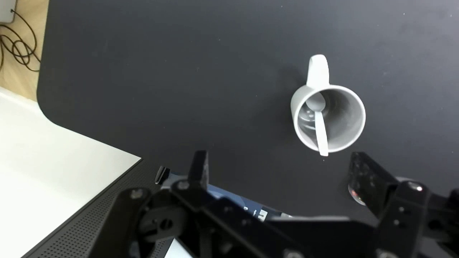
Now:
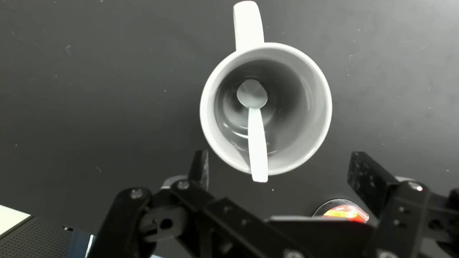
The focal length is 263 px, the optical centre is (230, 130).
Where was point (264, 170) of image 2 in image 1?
[326, 149]
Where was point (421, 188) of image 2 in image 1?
on the gripper
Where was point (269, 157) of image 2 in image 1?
[328, 141]
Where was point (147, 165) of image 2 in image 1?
[242, 142]
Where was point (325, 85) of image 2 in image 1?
[361, 108]
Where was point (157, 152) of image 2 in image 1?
[249, 134]
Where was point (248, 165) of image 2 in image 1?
[316, 147]
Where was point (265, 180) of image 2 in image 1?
[326, 155]
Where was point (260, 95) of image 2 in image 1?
[321, 101]
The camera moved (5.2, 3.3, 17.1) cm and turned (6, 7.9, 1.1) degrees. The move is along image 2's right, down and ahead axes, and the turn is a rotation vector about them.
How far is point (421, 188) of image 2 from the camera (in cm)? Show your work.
In image 1: it moves with the camera, so can't triangulate
Depth by eye ≈ 11.4 cm
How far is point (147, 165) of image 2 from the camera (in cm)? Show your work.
In image 1: (242, 142)
Lens distortion: small
Corrected for the turn = (242, 142) rotated by (-6, -7.9, -1.1) degrees = (206, 170)
Shift in x = 206 - 147 = 59 px
Pixels from centre = 206 - 230 = -24 px
Depth = (focal length · move right - pixels from centre · move ahead) / shift = (263 · 5.2 - (-24) · 17.1) / 59 = (1367.6 - (-410.4)) / 59 = 1778 / 59 = 30.1 cm
